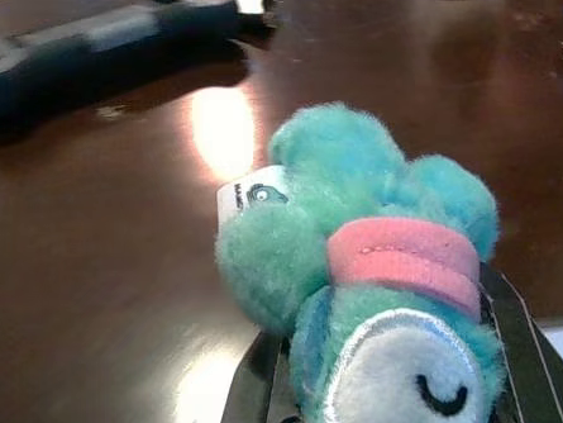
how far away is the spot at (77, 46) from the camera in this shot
0.340 m
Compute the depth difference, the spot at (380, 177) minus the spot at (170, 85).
-0.255 m
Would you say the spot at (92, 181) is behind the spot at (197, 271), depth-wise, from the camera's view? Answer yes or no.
Yes
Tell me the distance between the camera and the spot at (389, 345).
0.066 m
